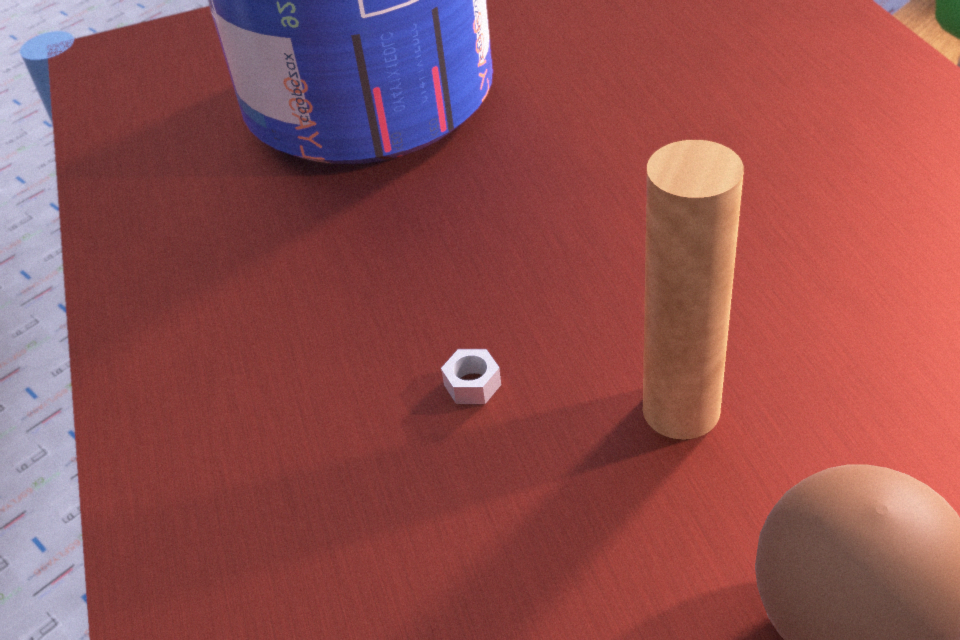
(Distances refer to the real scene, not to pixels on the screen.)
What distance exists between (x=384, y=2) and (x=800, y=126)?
0.449ft

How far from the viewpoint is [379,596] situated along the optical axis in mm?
235

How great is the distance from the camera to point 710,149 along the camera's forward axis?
0.708ft

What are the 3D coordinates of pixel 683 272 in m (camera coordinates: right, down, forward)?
(0.042, -0.010, 0.220)

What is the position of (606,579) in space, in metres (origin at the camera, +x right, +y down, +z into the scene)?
(0.027, 0.056, 0.233)

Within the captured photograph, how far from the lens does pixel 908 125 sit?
0.336 metres

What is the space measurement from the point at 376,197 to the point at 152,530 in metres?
0.129

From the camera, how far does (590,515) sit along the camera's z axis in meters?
0.245

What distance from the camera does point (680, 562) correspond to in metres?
0.234

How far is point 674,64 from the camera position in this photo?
1.222 feet

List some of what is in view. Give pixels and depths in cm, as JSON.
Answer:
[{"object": "nut", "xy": [468, 366], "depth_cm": 27.7}, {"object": "ball", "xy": [861, 559], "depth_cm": 18.8}]

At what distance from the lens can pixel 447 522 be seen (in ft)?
0.810

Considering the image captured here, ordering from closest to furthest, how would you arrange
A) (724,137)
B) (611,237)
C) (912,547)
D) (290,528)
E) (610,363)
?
1. (912,547)
2. (290,528)
3. (610,363)
4. (611,237)
5. (724,137)

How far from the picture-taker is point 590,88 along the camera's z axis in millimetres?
367

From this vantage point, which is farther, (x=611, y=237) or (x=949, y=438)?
(x=611, y=237)

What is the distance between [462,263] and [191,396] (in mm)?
84

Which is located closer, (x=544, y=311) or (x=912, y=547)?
(x=912, y=547)

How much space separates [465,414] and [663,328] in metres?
0.060
